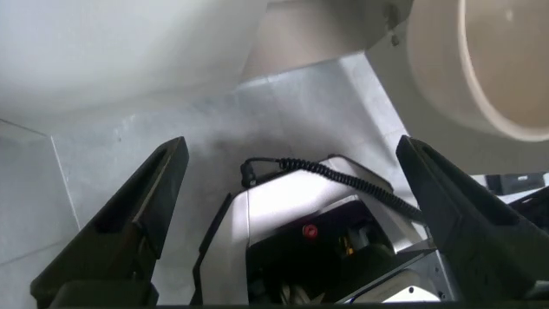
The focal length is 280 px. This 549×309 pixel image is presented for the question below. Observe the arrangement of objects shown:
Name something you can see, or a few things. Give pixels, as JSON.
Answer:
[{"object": "bowl", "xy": [491, 69]}]

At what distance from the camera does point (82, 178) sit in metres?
0.637

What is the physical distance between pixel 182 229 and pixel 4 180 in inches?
13.85

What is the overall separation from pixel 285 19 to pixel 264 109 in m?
0.233

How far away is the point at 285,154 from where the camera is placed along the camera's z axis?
782 millimetres

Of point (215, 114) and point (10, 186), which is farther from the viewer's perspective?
point (215, 114)

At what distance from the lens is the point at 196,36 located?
13.86 inches

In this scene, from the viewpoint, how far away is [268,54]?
687mm

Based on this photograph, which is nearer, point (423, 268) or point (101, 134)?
point (423, 268)

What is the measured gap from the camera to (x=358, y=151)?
846 mm

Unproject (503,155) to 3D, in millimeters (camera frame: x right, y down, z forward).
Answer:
(469, 3, 573)

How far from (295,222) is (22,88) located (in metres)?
0.436

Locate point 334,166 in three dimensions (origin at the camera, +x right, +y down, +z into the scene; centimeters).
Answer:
(11.6, 2.3, 55.0)

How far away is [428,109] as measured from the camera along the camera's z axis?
2.200 feet

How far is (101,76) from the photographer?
358mm

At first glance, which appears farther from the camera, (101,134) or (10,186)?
(101,134)

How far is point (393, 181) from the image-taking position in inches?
34.01

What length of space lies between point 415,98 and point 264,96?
38.3cm
